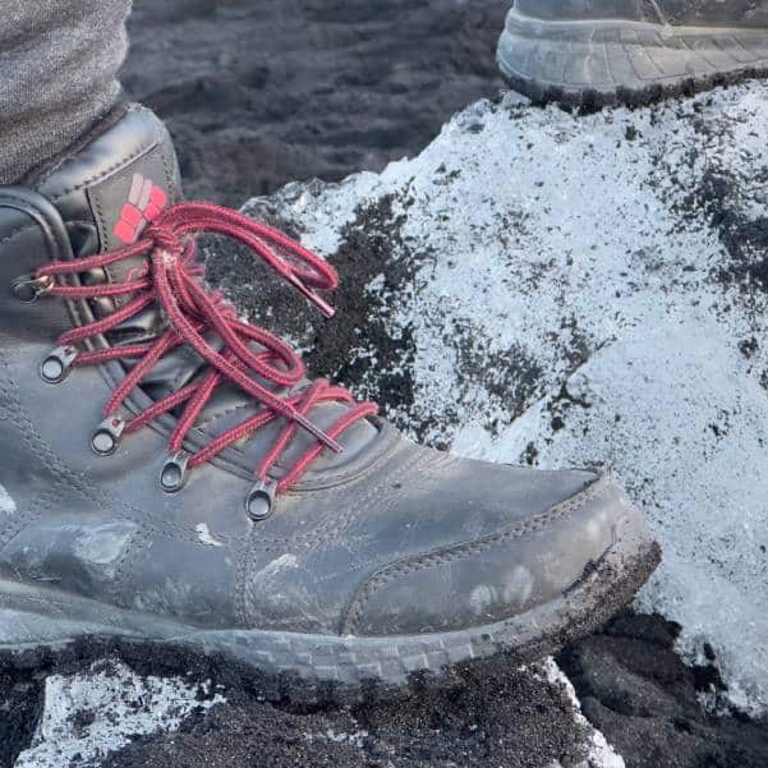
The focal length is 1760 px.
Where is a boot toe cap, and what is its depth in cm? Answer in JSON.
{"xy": [493, 570], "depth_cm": 63.2}
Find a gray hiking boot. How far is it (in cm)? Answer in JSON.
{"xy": [182, 459], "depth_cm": 65.7}
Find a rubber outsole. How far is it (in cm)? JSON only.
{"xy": [235, 658], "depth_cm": 65.3}
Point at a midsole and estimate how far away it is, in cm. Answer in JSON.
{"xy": [69, 617], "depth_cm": 67.5}
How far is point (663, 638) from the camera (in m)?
0.809
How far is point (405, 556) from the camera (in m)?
0.640
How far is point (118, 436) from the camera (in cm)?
65.7
